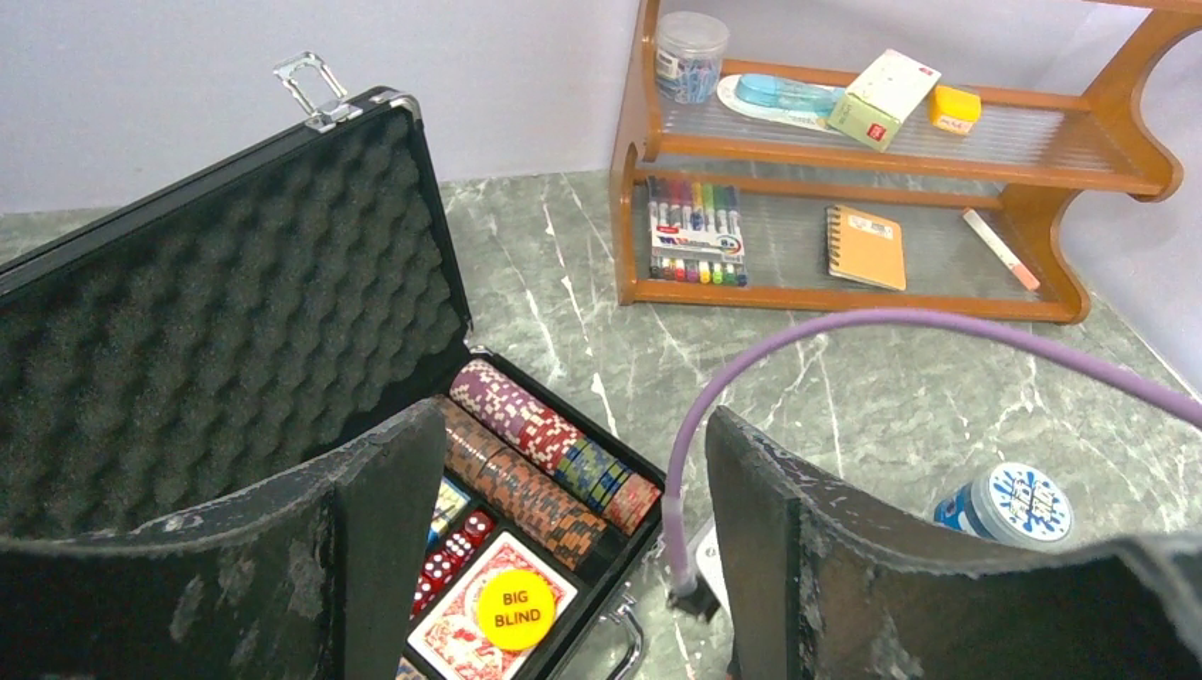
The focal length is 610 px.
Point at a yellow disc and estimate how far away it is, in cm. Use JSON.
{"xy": [515, 609], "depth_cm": 38.6}
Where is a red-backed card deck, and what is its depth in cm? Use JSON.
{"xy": [448, 641], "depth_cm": 37.8}
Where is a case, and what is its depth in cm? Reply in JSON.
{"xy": [240, 319], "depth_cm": 33.8}
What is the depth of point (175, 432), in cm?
33.5
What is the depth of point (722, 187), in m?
0.665
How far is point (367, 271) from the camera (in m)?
0.395
